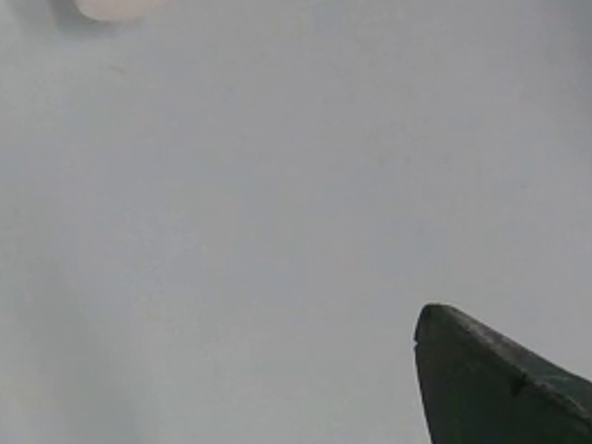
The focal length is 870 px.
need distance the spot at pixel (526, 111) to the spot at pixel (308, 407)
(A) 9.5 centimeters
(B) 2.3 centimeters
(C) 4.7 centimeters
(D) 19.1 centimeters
D
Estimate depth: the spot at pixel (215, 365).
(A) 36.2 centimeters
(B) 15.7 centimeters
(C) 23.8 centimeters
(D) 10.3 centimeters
A
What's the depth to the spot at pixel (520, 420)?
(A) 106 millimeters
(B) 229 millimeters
A
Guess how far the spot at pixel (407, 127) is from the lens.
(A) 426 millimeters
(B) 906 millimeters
A
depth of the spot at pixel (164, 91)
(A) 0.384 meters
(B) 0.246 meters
A
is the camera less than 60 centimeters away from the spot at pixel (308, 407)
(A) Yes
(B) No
A
